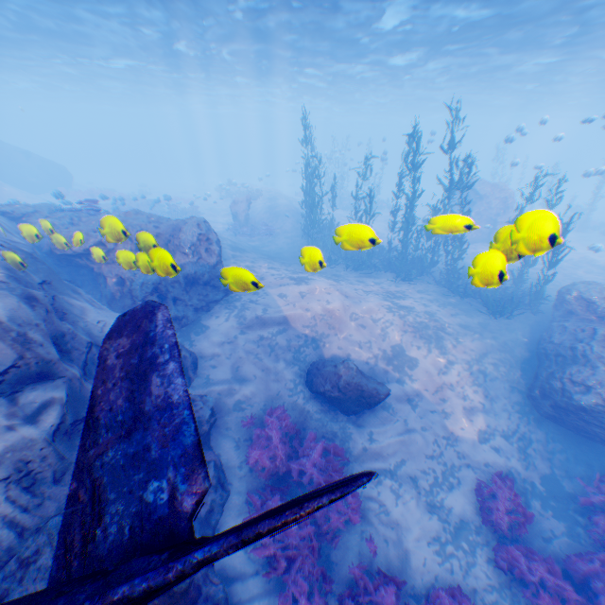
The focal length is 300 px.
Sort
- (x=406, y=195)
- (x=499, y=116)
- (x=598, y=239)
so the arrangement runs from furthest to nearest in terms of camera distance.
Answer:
1. (x=499, y=116)
2. (x=598, y=239)
3. (x=406, y=195)

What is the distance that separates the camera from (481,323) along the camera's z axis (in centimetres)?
1274

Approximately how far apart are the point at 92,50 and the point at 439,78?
99.3 ft

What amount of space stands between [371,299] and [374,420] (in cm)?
538

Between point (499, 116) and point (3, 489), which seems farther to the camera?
point (499, 116)

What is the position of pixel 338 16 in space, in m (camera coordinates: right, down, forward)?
(1.97, -15.49, 16.39)

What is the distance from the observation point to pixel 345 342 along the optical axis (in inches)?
444

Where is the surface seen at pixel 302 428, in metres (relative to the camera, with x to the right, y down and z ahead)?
(-0.01, 3.82, 9.15)

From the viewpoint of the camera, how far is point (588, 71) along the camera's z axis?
24938 millimetres

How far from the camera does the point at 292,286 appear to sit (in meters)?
12.8

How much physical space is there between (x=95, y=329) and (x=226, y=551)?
754cm

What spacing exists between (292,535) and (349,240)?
21.4 ft

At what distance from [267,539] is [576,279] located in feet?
68.7

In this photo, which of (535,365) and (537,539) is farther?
(535,365)

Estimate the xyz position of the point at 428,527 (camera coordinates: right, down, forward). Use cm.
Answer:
(310, 554, 744)

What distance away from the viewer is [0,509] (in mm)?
4477

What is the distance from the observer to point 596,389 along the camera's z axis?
8797mm

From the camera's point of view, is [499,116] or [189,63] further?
[499,116]

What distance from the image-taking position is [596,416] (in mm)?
8891

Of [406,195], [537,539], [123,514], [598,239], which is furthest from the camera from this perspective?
[598,239]

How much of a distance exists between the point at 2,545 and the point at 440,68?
35348 mm

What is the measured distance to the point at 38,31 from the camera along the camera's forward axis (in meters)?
20.2

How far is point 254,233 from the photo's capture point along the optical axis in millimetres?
23641
